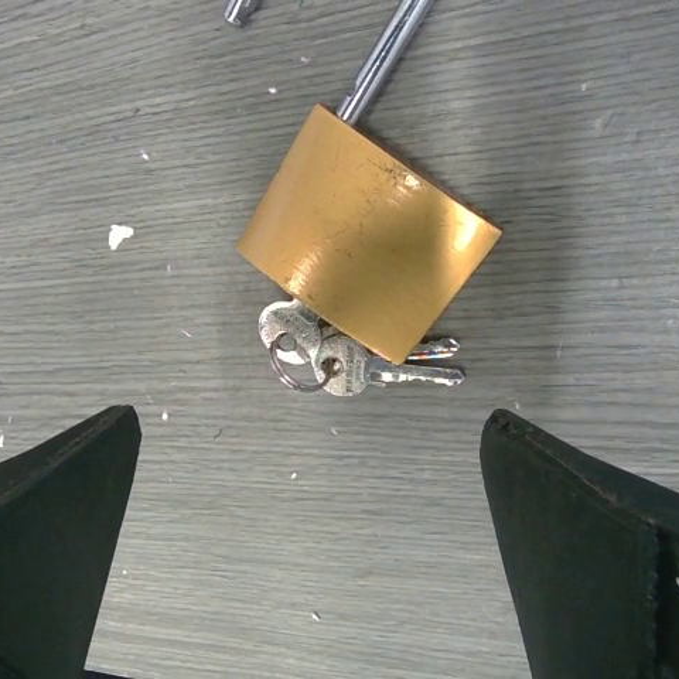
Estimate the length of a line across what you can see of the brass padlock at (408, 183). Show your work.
Real size ≈ 5.5 cm
Edge pixels: (311, 111), (491, 246)
Apparent size = √((491 − 311)² + (246 − 111)²) = 225 px
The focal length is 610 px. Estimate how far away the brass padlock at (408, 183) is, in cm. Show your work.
Depth = focal length × real size ÷ apparent size = 610 × 5.5 ÷ 225 = 14.9 cm
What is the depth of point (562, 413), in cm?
17.2
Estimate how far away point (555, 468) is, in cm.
10.4
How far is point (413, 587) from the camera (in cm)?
20.6
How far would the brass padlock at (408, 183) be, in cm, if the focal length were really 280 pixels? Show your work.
Depth = focal length × real size ÷ apparent size = 280 × 5.5 ÷ 225 = 6.8 cm
